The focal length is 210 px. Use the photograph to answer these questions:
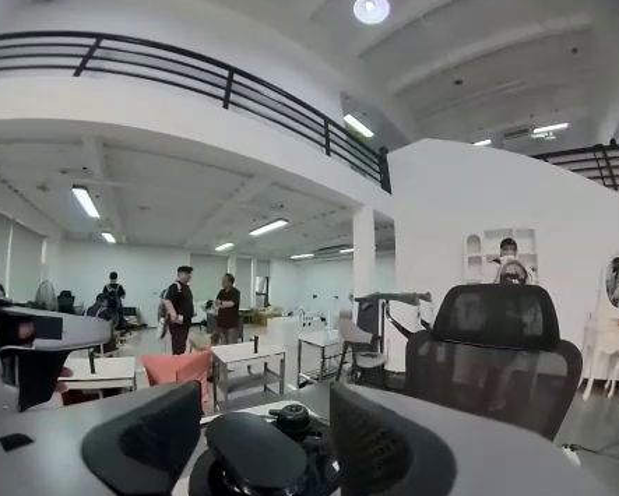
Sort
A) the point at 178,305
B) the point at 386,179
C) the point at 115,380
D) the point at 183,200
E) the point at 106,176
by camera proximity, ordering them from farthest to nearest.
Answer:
the point at 386,179, the point at 183,200, the point at 178,305, the point at 106,176, the point at 115,380

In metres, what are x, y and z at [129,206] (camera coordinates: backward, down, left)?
(-3.041, -0.901, 3.238)

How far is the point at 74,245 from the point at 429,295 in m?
8.386

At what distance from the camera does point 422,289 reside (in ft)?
10.632

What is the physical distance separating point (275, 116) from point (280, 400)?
345.9 centimetres

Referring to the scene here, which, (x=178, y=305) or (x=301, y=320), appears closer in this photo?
(x=178, y=305)

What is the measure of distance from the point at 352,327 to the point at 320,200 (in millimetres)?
2351

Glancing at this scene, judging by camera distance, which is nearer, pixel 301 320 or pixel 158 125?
pixel 158 125

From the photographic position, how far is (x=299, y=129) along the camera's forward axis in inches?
115.15

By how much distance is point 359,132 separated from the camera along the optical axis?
5952mm

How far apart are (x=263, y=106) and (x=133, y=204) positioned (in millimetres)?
2810

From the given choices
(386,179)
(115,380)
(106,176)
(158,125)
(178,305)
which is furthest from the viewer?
(386,179)

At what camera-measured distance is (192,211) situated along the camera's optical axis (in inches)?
148.41

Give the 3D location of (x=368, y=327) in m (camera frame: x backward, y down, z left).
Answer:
(-2.362, 0.904, -0.705)

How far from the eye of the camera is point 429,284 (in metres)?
3.172

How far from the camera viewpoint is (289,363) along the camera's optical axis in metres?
3.365

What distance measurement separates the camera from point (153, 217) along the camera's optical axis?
3708 millimetres

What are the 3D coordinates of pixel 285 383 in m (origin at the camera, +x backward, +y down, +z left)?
(-2.568, 1.879, 0.274)

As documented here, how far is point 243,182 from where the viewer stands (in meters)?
2.978

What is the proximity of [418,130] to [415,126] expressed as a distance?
6.56 inches

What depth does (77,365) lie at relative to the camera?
2.738 feet

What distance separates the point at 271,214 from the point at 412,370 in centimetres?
388.9
